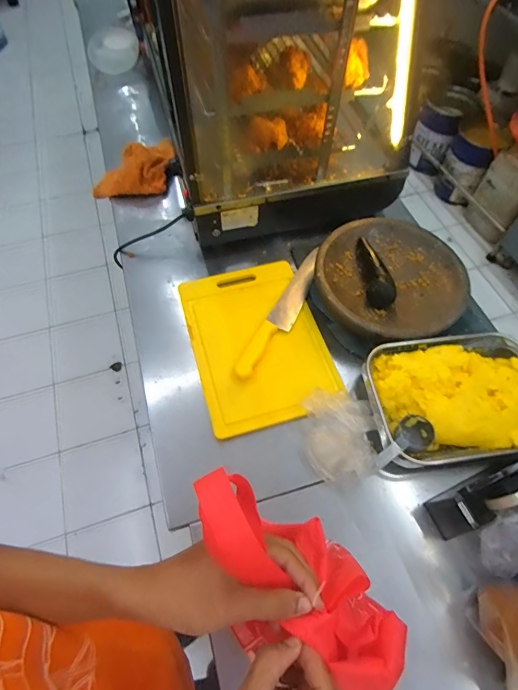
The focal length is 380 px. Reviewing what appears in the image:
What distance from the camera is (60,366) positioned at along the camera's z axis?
5.928 ft

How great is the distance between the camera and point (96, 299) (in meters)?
2.020

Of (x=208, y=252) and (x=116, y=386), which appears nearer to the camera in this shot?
(x=208, y=252)

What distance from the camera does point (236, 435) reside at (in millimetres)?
653

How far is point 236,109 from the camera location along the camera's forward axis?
0.649 metres

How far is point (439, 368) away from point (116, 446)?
1.340m

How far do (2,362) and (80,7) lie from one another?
4.908 ft

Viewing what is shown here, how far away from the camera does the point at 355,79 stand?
2.235 feet

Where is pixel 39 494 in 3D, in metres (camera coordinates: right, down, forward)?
(-0.856, 0.582, 1.492)

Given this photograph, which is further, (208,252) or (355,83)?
(208,252)

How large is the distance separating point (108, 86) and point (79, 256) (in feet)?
3.521

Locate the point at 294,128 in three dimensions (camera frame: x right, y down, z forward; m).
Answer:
(0.072, -0.437, 0.772)

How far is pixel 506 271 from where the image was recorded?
201.4 cm

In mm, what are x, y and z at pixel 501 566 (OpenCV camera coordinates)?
(345, 315, 544)

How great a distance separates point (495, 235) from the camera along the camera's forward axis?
2.122 meters

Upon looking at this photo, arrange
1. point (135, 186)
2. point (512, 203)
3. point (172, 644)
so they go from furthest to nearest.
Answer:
point (512, 203) → point (135, 186) → point (172, 644)

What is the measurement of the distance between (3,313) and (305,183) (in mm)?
1870

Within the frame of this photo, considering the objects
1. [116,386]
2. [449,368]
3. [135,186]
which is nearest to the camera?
[449,368]

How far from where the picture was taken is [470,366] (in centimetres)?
65.6

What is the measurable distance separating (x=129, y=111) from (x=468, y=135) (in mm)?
1735

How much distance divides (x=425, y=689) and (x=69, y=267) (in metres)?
2.298

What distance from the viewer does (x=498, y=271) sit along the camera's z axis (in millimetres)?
2030

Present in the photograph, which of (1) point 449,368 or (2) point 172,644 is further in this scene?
(1) point 449,368
